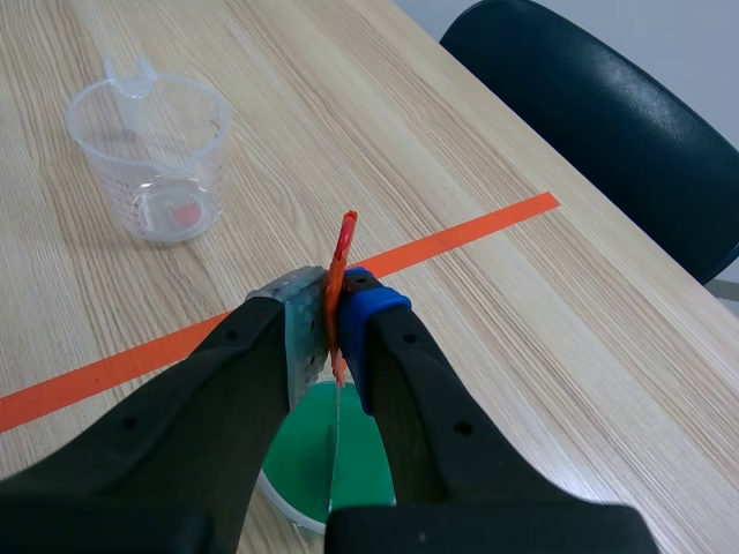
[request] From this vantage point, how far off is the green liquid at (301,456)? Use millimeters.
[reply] 245 mm
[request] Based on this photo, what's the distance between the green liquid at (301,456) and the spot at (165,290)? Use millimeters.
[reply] 149 mm
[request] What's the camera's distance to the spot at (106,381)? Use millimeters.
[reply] 264 mm
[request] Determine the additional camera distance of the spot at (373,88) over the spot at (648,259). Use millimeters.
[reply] 66 mm
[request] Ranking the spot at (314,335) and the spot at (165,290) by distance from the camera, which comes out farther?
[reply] The spot at (165,290)
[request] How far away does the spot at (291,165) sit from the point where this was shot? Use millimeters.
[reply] 402 mm
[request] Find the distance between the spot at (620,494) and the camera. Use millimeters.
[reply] 292 mm
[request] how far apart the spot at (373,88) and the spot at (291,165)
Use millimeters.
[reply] 163 mm
